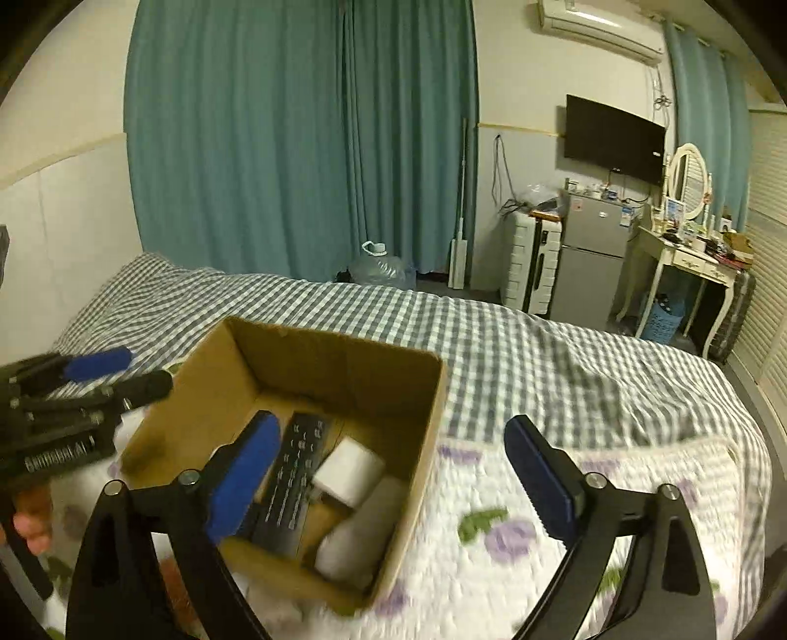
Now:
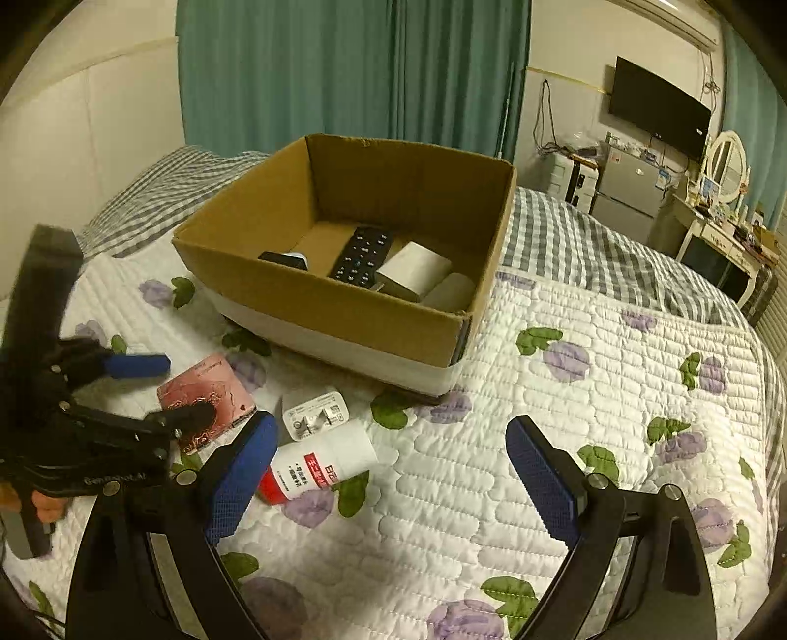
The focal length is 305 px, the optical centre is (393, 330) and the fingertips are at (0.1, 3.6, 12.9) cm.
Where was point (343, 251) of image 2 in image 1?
[281, 447]
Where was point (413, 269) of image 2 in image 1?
[347, 477]
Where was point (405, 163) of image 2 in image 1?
[328, 353]
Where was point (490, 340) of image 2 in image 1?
[430, 532]
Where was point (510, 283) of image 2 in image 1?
[453, 461]
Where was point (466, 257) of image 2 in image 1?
[401, 449]
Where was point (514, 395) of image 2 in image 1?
[451, 588]
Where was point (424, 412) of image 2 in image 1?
[367, 609]
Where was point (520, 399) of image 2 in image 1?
[457, 590]
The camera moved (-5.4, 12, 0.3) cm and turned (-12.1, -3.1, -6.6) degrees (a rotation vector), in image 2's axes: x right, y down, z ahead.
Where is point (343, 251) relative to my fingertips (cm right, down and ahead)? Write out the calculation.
In image 1: (281, 447)
Lens distortion: too large to triangulate
Depth by eye: about 28.8 cm
Right of the camera: about -4.9 cm
Down from the camera: about -7.8 cm
Offset = (right, down, depth) - fingertips = (-4.9, -7.8, 28.8) - (0.1, 3.6, 12.9) = (-5.0, -11.4, 15.9) cm
Between the fingers? no
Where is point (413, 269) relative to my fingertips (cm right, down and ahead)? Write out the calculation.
In image 1: (347, 477)
Lens distortion: too large to triangulate
Depth by eye: about 25.5 cm
Right of the camera: about 1.8 cm
Down from the camera: about -5.3 cm
Offset = (right, down, depth) - fingertips = (1.8, -5.3, 25.5) - (0.1, 3.6, 12.9) = (1.7, -8.9, 12.6) cm
Between the fingers? no
